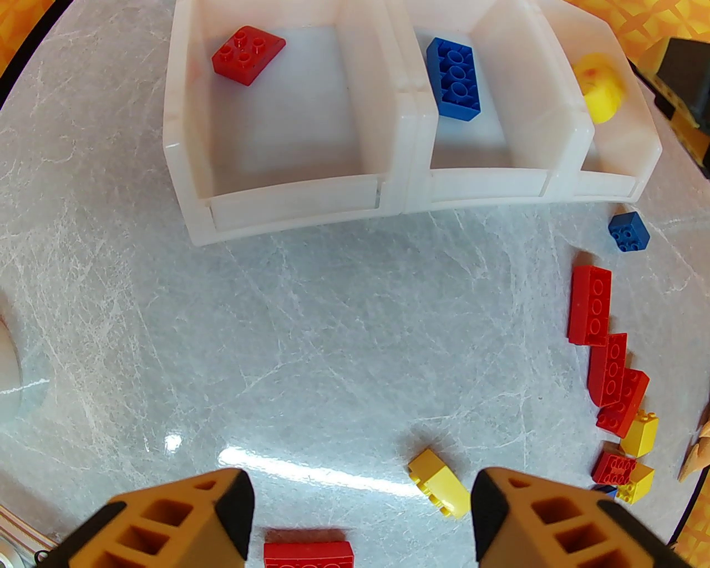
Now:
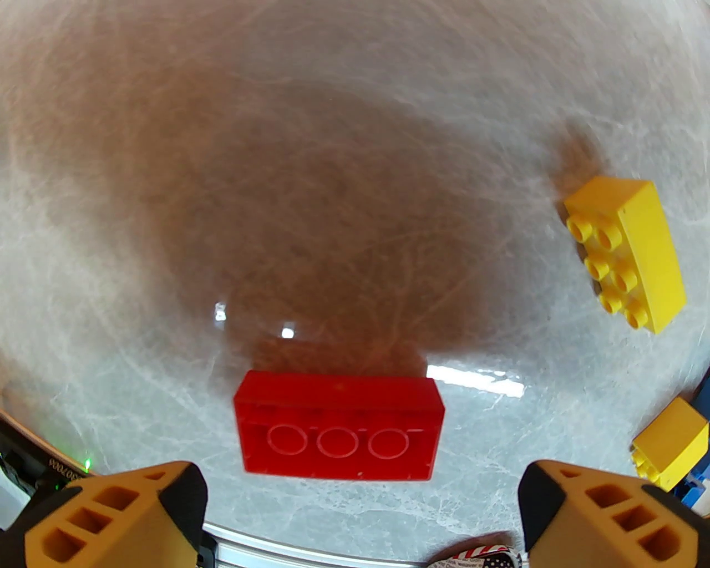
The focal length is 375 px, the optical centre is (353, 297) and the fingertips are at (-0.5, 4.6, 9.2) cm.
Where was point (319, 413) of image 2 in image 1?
[300, 560]
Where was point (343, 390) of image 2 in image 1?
[309, 551]
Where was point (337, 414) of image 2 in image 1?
[307, 560]
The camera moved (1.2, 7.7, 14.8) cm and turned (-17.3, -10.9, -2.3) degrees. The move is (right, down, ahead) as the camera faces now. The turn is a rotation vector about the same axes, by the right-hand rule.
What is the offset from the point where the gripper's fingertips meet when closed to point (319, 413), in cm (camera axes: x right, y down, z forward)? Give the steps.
Match in image 1: (300, 560)
Lens distortion: too large to triangulate
Estimated depth ~ 10.5 cm
Right of the camera ~ -1.0 cm
Down from the camera ~ 3.4 cm
Offset = (right, down, depth) - fingertips = (-1.0, 3.4, 10.5) - (-0.5, 4.6, 9.2) = (-0.5, -1.2, 1.3) cm
Between the fingers? no
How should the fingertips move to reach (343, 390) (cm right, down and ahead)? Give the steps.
Match in image 1: (309, 551)
Lens distortion: too large to triangulate
Estimated depth ~ 11.5 cm
Right of the camera = (x - centre x) * depth / focal length = (343 - 353) * 11.5 / 375 = -0.3 cm
Down from the camera = (y - centre y) * depth / focal length = (390 - 297) * 11.5 / 375 = 2.9 cm
Offset = (right, down, depth) - fingertips = (-0.3, 2.9, 11.5) - (-0.5, 4.6, 9.2) = (0.2, -1.7, 2.3) cm
Between the fingers? no
